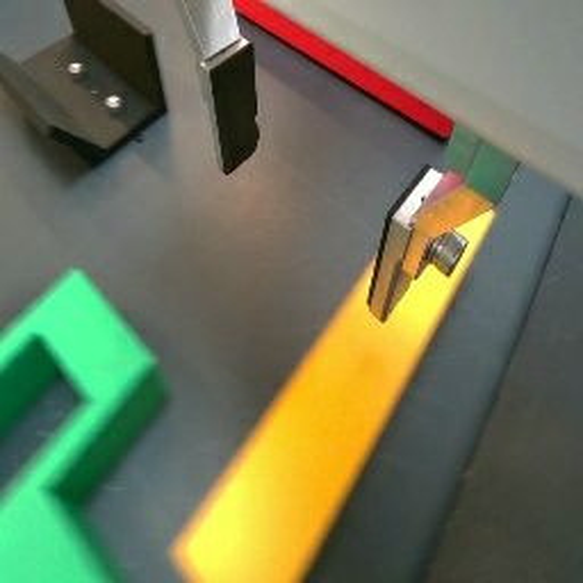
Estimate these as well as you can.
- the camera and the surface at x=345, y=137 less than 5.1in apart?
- no
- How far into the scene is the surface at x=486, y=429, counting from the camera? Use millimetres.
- 175mm
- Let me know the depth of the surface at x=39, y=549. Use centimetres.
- 13.0cm
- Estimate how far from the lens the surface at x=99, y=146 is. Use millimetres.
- 248mm
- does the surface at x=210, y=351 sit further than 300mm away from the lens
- no
